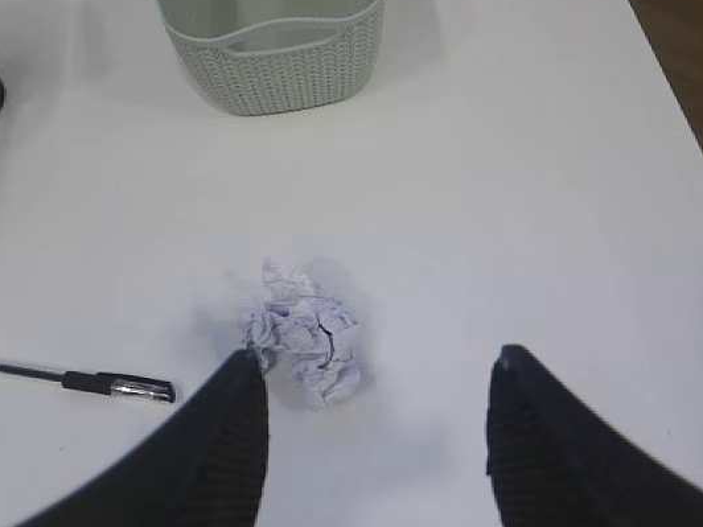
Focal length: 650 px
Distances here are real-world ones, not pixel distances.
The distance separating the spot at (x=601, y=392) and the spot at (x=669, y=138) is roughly 20.0 cm.
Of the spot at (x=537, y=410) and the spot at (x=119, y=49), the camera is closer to the spot at (x=537, y=410).
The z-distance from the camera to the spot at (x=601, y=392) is 38.1 cm.
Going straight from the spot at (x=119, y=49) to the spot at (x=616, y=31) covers 40.1 cm.
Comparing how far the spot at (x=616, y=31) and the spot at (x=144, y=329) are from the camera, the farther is the spot at (x=616, y=31).
